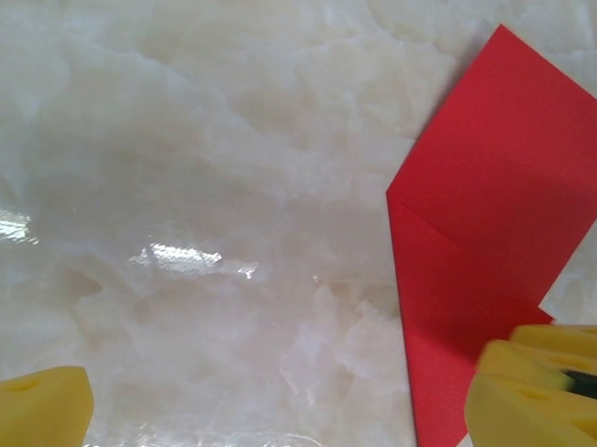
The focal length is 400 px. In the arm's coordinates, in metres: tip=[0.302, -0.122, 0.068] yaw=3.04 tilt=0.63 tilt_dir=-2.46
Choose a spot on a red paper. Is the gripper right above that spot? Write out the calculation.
Red paper: pixel (501, 188)
Where the gripper would land: (206, 333)
Gap right in the image ≈ 0.150 m
Gap up in the image ≈ 0.059 m
Image right, in the arm's axes = (cos(yaw), sin(yaw)) = (cos(3.04), sin(3.04)) = (-0.995, 0.101)
Image up, in the arm's axes = (-sin(yaw), cos(yaw)) = (-0.101, -0.995)
Move = gap right · image right + gap up · image up = 0.150 · (-0.995, 0.101) + 0.059 · (-0.101, -0.995) = (-0.155, -0.044) m
New position = tip + move = (0.302, -0.122) + (-0.155, -0.044) = (0.147, -0.166) m
Distance to move = √((-0.155)² + (-0.044)²) = 0.161 m
Lined up (within 0.02 m)? 0.161 ≥ 0.02, so no
